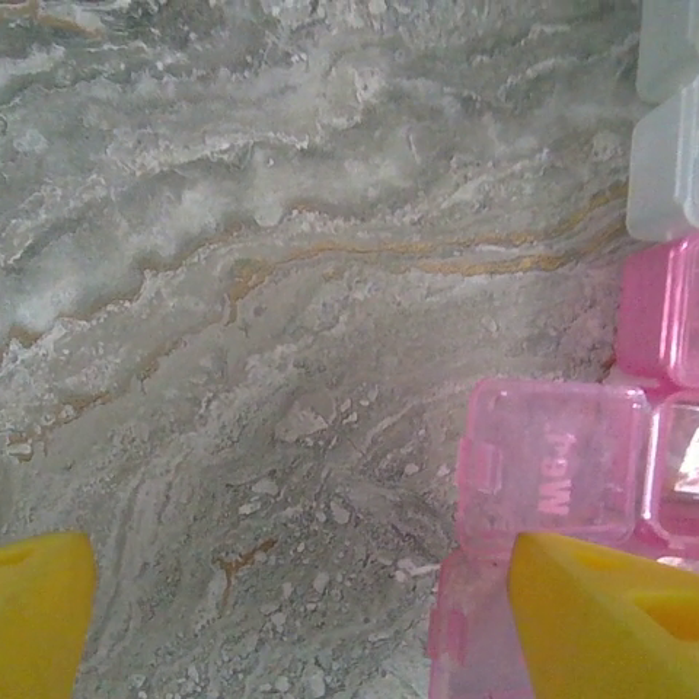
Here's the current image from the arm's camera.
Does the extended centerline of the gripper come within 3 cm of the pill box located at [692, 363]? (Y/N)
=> N
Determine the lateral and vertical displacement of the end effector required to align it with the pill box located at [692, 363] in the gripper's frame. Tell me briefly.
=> Move 7.0 cm right and 2.6 cm up.
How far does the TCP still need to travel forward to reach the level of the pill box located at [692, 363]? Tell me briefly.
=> 2.2 cm forward.
